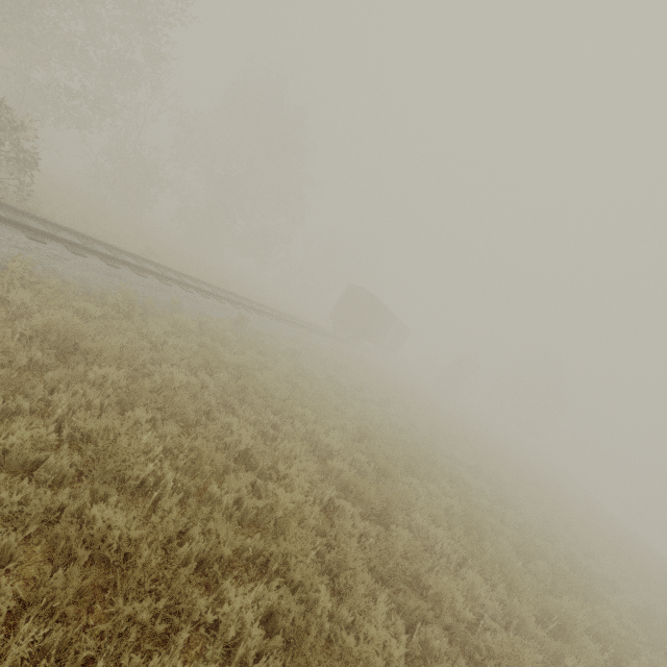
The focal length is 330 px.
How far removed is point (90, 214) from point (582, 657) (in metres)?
24.5

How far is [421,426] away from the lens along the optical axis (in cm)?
1664

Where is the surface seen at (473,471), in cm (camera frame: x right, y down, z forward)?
(570, 562, 1356)

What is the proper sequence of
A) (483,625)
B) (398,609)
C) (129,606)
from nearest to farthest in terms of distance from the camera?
(129,606)
(398,609)
(483,625)

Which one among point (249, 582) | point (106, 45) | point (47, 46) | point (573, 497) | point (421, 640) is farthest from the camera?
point (573, 497)

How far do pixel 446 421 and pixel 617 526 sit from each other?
14475 mm

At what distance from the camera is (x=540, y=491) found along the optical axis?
1761 cm

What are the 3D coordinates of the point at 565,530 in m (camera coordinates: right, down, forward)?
(9.65, 8.22, 13.88)

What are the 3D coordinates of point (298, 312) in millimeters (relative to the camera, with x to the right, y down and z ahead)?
(-3507, -2146, 33500)

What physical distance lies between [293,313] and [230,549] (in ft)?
86.4

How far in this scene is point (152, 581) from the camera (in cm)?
315

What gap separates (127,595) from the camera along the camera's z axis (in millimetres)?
2719

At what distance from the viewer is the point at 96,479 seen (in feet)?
13.6

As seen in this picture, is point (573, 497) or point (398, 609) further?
point (573, 497)

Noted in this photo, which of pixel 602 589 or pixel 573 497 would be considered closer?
pixel 602 589

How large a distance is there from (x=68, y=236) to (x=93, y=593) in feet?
37.0

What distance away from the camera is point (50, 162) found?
29719mm

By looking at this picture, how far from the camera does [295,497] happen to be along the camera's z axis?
5391mm

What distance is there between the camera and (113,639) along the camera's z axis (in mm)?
2693

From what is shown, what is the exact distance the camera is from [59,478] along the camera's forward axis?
12.6ft

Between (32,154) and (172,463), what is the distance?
498 inches

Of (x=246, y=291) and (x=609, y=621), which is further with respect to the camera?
(x=246, y=291)
